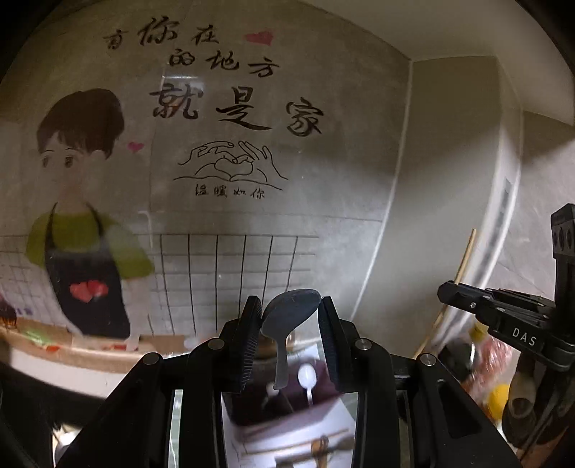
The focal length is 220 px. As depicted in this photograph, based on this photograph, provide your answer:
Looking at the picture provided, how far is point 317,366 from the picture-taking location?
1.139ft

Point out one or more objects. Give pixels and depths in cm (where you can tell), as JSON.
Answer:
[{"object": "white spoon", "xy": [306, 374], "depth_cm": 32.9}, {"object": "dark blue spoon", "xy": [290, 312]}, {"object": "purple utensil holder", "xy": [288, 407], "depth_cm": 26.8}]

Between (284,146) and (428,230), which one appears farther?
(428,230)

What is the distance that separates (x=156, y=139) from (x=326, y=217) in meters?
0.273

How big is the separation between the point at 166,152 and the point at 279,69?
18.1cm

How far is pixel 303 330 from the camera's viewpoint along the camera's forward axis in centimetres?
44.1

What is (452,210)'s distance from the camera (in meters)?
0.265

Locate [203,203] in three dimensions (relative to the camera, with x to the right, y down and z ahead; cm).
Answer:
(-10.9, -5.2, 26.8)

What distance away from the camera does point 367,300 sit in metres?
0.447

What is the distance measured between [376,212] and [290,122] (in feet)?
0.737

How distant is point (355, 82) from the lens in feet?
0.871

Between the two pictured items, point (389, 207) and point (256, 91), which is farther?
point (389, 207)

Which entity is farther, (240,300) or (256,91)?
(240,300)

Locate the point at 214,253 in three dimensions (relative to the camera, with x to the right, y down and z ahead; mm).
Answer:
(-106, 14, 302)

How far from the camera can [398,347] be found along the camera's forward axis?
1.157ft

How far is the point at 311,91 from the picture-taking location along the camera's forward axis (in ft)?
0.830

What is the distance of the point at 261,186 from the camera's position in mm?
288

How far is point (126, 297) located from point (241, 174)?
0.856ft
